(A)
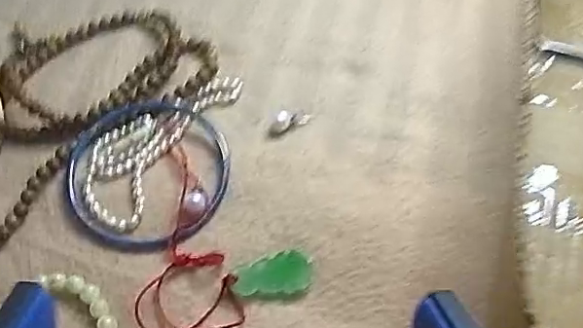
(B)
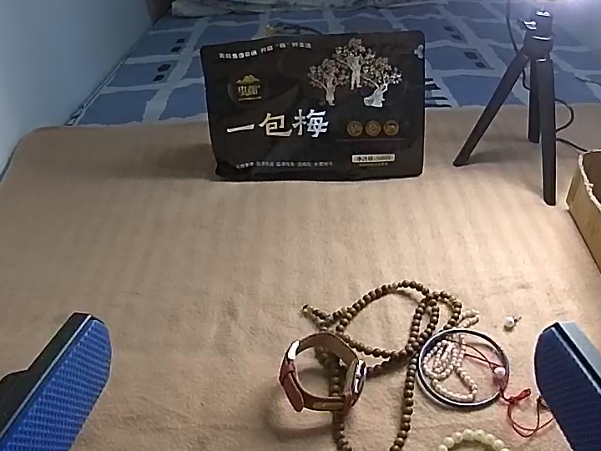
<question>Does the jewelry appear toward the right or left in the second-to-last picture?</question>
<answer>left</answer>
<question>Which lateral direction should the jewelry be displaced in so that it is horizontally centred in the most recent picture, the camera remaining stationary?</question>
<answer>left</answer>
